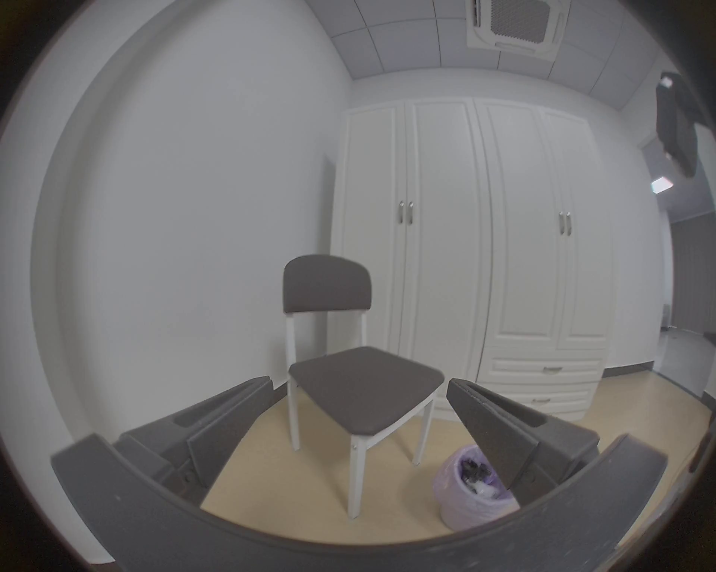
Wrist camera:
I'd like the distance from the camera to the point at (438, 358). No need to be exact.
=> 0.85 meters.
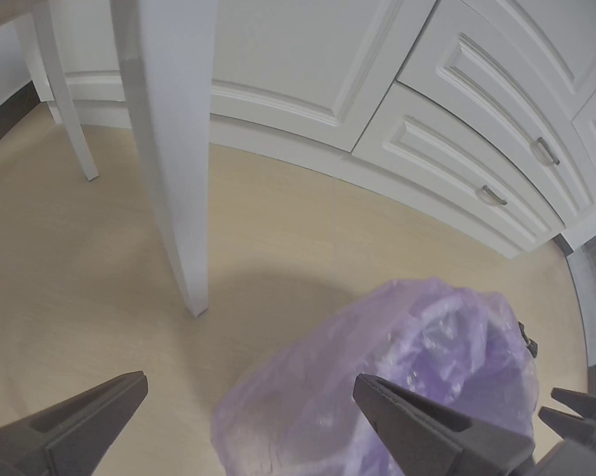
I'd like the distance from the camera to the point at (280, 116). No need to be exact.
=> 0.44 meters.
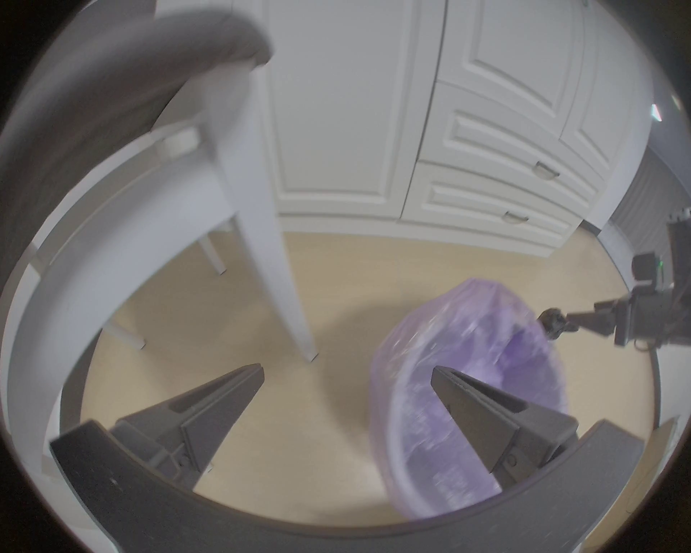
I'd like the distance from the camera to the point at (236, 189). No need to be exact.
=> 0.08 meters.
